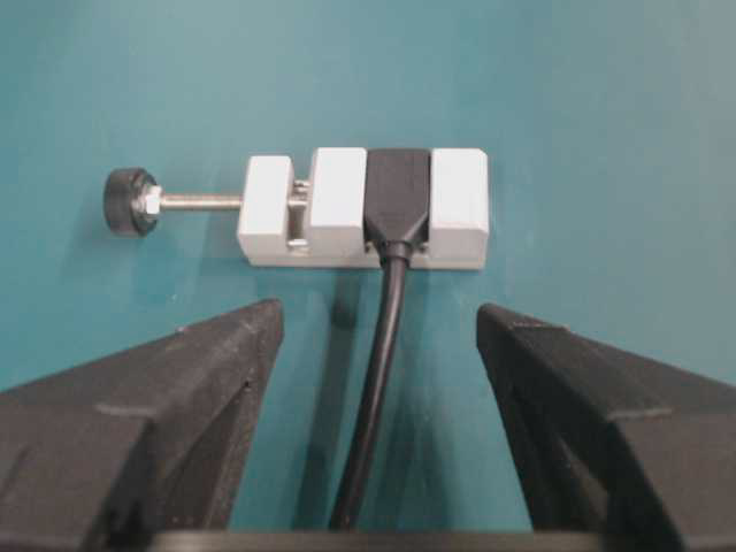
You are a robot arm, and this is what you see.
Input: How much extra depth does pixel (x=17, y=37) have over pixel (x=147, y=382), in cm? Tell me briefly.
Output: Something like 15.1 cm.
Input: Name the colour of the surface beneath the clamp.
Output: Teal blue
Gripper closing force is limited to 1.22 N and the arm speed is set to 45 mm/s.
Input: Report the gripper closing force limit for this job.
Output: The gripper closing force limit is 1.22 N.
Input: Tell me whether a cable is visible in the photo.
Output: Yes, a cable is visible, running down from the clamp.
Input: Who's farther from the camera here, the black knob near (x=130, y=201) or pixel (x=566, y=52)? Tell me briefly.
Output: pixel (x=566, y=52)
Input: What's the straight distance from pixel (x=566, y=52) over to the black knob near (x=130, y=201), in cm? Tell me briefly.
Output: About 13.6 cm, straight-line.
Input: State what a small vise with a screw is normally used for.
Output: It is normally used to hold an object firmly in place while it is worked on.
